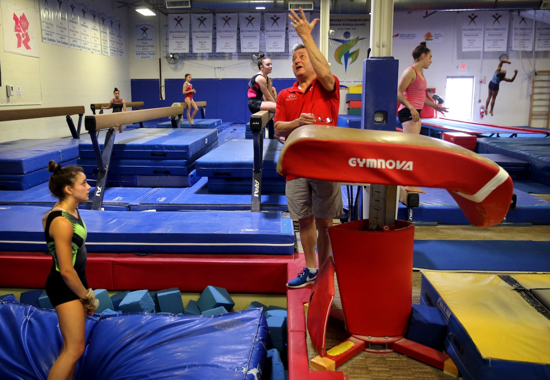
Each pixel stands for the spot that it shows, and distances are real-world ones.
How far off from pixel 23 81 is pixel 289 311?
898 cm

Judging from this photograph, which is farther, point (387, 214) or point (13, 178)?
point (13, 178)

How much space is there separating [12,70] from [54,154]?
3.84 meters

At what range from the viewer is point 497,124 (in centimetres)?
1457

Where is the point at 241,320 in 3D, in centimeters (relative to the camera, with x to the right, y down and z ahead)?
(-20, 77, 248)

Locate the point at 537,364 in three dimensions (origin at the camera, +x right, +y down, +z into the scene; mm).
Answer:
(959, 637, 1541)

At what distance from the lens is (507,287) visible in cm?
213

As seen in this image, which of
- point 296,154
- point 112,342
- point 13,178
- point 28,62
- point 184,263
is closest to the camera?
point 296,154

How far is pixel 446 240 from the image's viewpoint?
367 centimetres

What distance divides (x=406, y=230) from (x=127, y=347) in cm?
169

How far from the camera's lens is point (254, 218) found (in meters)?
3.82

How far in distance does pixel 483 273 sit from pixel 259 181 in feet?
7.96

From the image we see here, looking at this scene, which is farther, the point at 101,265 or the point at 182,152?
the point at 182,152

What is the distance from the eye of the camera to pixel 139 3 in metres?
14.4

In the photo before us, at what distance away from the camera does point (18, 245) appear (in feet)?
11.5

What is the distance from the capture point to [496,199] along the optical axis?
157cm

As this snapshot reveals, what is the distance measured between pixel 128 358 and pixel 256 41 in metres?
13.4

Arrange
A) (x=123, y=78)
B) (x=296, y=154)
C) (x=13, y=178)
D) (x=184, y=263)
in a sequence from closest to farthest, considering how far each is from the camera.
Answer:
1. (x=296, y=154)
2. (x=184, y=263)
3. (x=13, y=178)
4. (x=123, y=78)

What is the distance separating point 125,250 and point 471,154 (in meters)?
2.81

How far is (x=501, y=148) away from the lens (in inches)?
263

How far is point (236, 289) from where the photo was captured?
3350 mm

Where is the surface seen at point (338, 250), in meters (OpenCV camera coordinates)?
(0.28, 0.27, 1.86)

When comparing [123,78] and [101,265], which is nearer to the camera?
[101,265]
